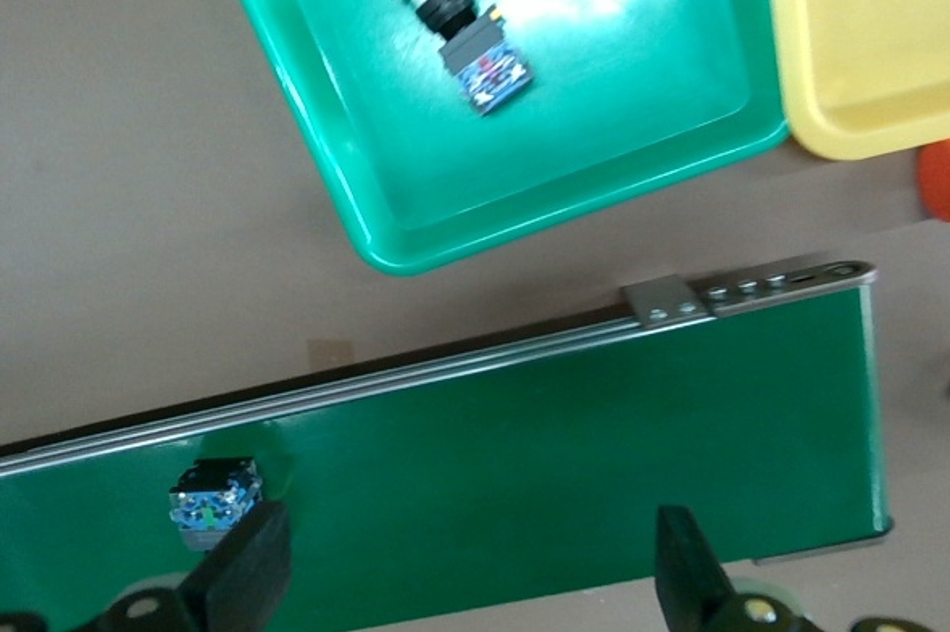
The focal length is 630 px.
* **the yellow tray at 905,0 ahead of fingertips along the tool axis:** 176 mm
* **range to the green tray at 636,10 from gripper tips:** 273 mm
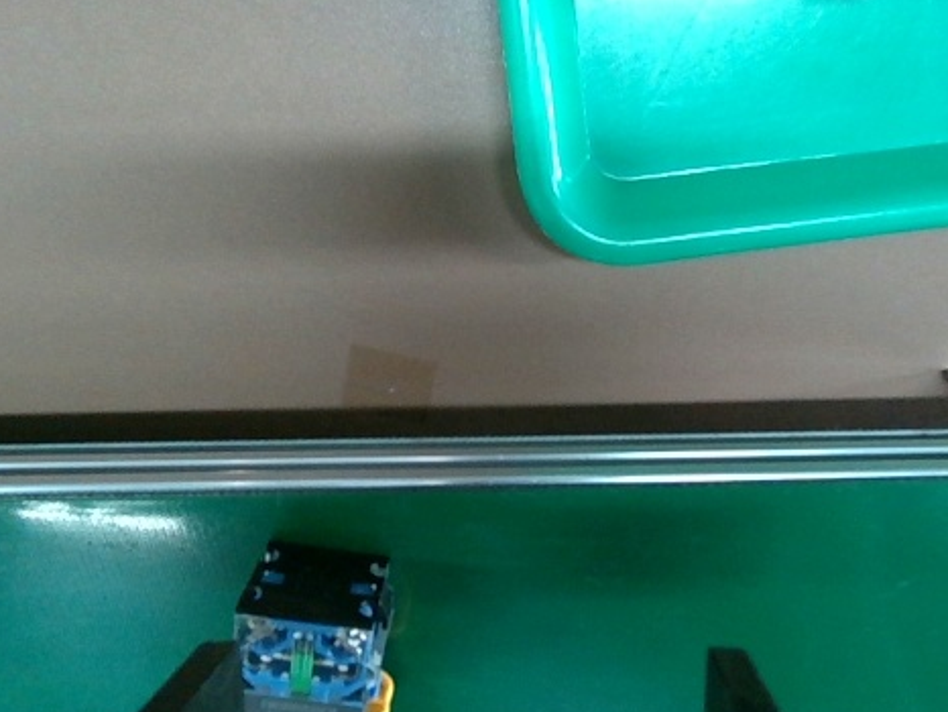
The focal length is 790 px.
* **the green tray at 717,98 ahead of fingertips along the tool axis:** 84 mm
